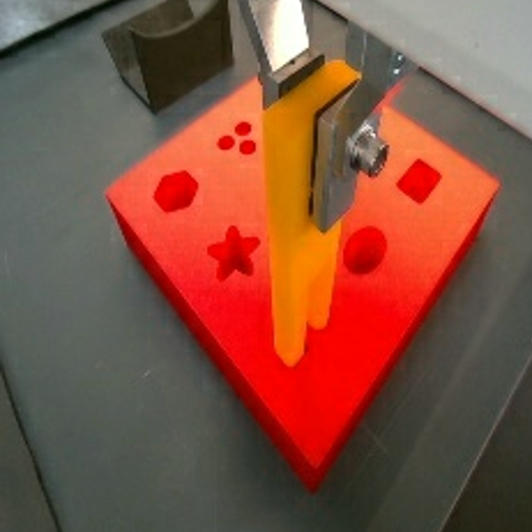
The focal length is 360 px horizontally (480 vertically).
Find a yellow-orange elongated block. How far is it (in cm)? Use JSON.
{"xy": [302, 256], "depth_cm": 15.9}
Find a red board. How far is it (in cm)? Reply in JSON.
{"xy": [199, 231], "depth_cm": 27.1}
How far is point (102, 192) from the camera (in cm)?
36.2
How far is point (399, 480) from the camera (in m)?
0.24
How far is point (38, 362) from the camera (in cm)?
27.7
